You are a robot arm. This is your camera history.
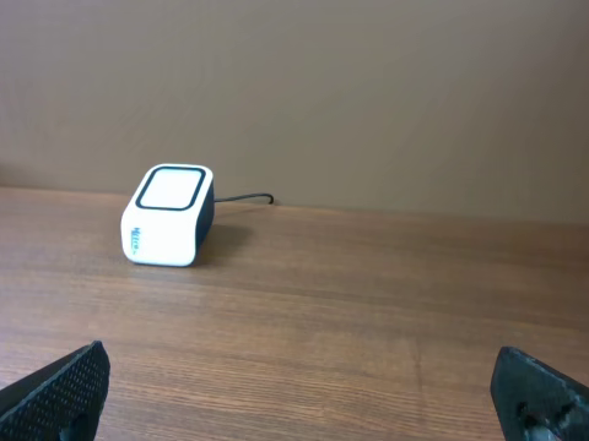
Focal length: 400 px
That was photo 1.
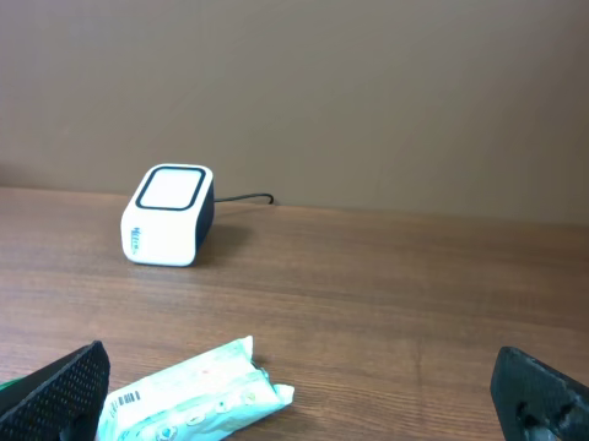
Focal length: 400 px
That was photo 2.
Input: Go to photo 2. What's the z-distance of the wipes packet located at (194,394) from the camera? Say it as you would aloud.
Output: Two hundred sixty-seven millimetres
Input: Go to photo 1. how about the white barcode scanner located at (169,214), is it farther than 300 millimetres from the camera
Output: Yes
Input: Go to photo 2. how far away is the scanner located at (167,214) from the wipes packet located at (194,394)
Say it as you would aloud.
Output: Two hundred thirty-eight millimetres
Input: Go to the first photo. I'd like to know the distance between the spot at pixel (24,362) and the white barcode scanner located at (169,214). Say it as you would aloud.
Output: One hundred ninety-three millimetres
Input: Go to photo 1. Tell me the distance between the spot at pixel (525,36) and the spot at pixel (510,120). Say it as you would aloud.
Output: One hundred eight millimetres
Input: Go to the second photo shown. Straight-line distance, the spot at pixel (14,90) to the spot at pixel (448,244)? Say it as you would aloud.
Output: Six hundred ninety-one millimetres
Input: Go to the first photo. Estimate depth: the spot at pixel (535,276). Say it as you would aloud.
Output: Four hundred sixty millimetres
